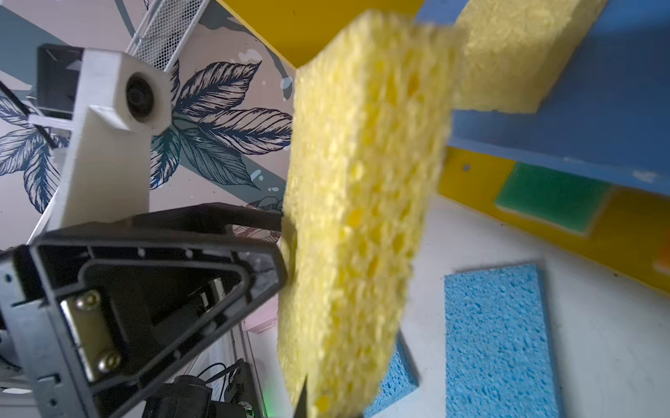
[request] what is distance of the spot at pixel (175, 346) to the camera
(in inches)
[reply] Around 3.9 in.
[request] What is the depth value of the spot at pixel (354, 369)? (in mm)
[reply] It's about 64 mm away.
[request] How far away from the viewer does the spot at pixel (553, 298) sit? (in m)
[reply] I'd estimate 0.217 m.
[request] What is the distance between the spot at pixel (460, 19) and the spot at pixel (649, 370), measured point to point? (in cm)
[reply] Around 22.9 cm.
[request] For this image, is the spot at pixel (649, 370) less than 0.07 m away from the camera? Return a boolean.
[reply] False
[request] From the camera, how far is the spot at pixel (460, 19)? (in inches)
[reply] About 7.3 in.
